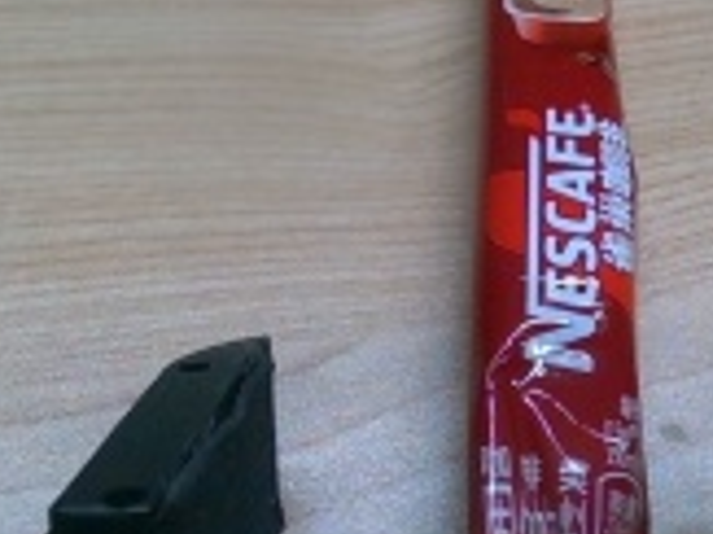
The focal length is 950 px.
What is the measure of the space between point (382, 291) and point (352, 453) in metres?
0.024

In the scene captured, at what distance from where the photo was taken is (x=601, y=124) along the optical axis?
12.4 centimetres

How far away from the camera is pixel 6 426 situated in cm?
11.5

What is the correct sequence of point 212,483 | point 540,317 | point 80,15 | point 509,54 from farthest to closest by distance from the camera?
point 80,15
point 509,54
point 540,317
point 212,483

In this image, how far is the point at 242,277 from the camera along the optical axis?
0.421ft

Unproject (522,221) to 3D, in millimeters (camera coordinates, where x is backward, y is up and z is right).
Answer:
(-115, 5, 20)

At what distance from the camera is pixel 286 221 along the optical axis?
0.440 ft

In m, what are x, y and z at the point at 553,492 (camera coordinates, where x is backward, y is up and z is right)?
(-0.095, -0.023, 0.020)

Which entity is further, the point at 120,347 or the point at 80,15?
the point at 80,15

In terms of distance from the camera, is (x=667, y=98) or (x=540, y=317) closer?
(x=540, y=317)

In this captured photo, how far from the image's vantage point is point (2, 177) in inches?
5.43

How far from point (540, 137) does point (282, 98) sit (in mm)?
44

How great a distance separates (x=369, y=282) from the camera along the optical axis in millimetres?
128

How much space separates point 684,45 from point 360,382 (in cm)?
8.4

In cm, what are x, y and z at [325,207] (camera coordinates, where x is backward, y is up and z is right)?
(-13.6, 0.8, -0.4)

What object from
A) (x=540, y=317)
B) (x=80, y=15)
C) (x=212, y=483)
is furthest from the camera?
(x=80, y=15)

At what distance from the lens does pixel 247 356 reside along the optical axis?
0.295 ft

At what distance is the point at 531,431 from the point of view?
0.099m

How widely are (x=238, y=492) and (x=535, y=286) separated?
0.046 meters

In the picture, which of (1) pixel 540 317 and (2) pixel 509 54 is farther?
(2) pixel 509 54

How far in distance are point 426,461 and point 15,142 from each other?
0.076 m

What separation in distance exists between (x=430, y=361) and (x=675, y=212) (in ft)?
0.148

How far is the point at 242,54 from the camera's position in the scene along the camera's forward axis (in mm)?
153
